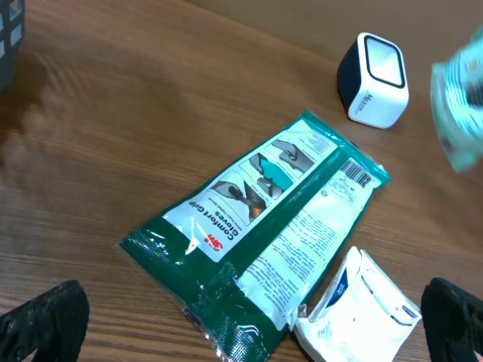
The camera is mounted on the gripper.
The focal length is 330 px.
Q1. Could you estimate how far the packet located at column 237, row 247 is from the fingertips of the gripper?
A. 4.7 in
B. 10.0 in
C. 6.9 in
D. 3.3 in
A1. C.

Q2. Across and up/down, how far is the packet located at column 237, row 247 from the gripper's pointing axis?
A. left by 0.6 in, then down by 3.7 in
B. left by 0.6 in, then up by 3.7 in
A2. A.

